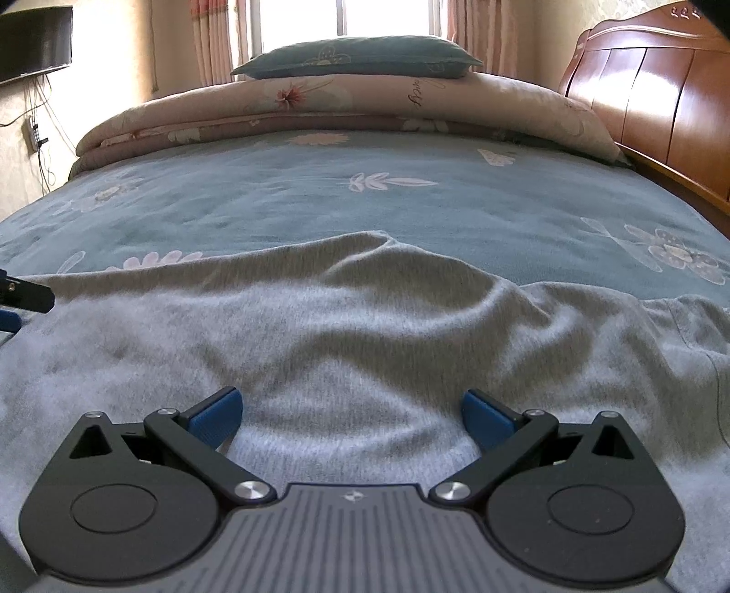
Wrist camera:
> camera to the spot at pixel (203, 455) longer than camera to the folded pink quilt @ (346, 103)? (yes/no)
no
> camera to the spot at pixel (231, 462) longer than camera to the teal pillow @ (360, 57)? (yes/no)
no
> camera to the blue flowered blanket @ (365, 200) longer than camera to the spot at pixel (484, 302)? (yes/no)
yes
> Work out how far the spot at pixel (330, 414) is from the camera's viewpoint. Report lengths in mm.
It's roughly 130 millimeters from the lens.
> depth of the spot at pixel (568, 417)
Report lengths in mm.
About 119 millimeters.
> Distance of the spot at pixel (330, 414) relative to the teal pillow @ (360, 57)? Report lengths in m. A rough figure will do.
Roughly 0.92 meters.
